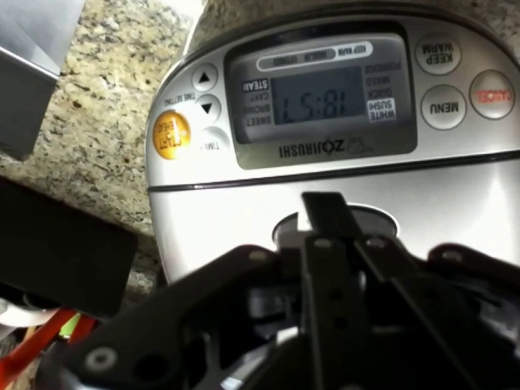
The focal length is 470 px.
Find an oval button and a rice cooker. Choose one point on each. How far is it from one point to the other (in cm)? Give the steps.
Oval button: at (171, 127), depth ≈ 23.6 cm
Rice cooker: at (346, 89), depth ≈ 21.6 cm
Gap across the image ≈ 8.5 cm
Depth gap = 23.6 - 21.6 = 2.0 cm
Straight-line distance = √(gap across the image² + depth gap²) = √(8.5² + 2.0²) = 8.7 cm
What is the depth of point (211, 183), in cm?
23.3
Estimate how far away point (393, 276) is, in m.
0.107
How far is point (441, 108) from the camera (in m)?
0.209
